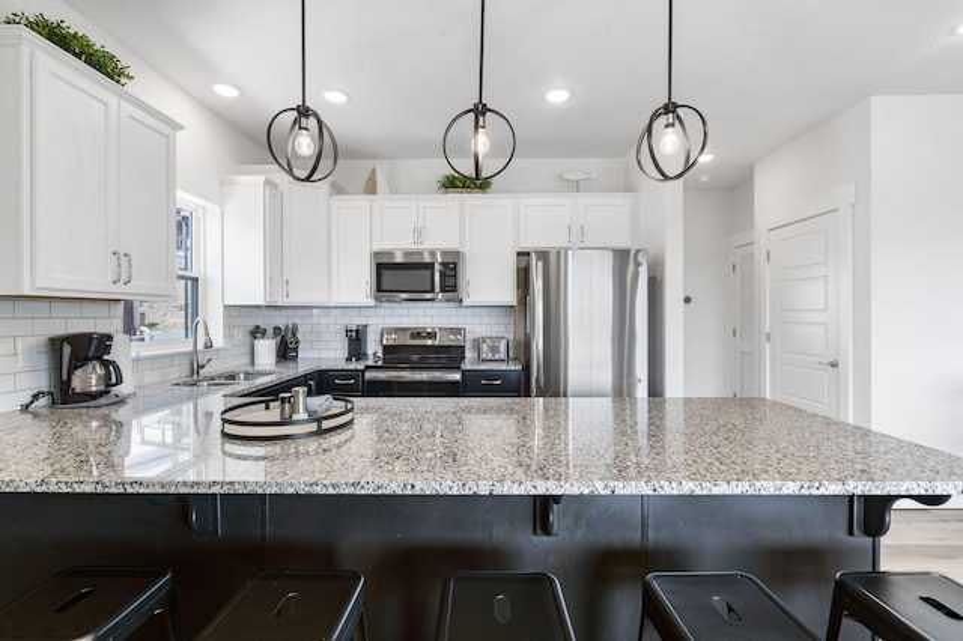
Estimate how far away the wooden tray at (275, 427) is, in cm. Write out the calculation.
Edge pixels: (220, 419), (354, 417)
Physical span ≈ 40.0 cm
Span in pixels = √((354 - 220)² + (419 - 417)²) = 134 px
Focal length ≈ 460 px
Depth = focal length × physical span / span in pixels = 460 × 40.0 / 134 = 137.3 cm
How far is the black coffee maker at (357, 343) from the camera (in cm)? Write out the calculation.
Edge pixels: (356, 324), (356, 361)
Physical span ≈ 31.8 cm
Span in pixels = 361 - 324 = 37 px
Depth = focal length × physical span / span in pixels = 460 × 31.8 / 37 = 395.4 cm
